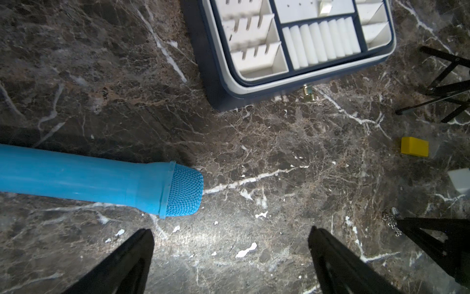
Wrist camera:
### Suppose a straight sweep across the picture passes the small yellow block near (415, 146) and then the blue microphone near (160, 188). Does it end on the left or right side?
left

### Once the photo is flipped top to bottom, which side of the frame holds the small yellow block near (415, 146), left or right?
right

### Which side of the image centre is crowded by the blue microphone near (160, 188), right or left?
left

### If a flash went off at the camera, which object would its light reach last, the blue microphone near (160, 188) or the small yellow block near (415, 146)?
the small yellow block

